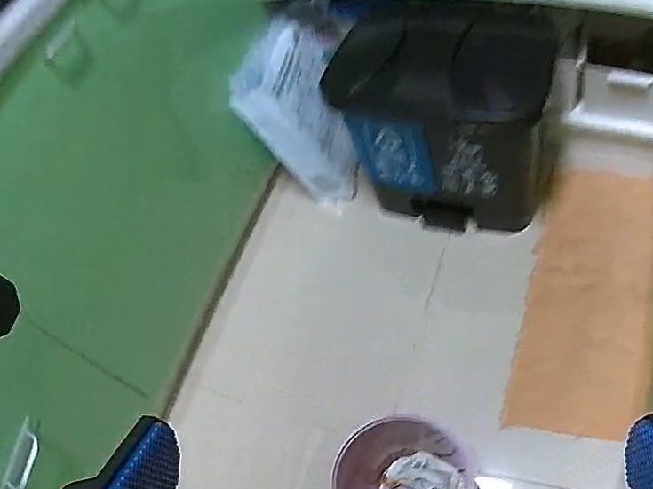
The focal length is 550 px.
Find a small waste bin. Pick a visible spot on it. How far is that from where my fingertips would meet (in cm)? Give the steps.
Where the fingertips would meet: at (410, 424), depth: about 12.9 cm
Small waste bin: at (440, 94), depth: about 87.3 cm
Forward = object depth - fingertip depth = 87.3 - 12.9 = 74.4 cm
Right of the fingertips: about 5.6 cm
Down from the fingertips: about -33.3 cm
Distance = sqrt(forward^2 + right^2 + down^2) = sqrt(74.4^2 + 5.6^2 + (-33.3)^2) = 81.7 cm
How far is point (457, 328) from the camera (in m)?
1.065
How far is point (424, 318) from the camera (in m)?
1.088
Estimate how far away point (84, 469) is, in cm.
83.6
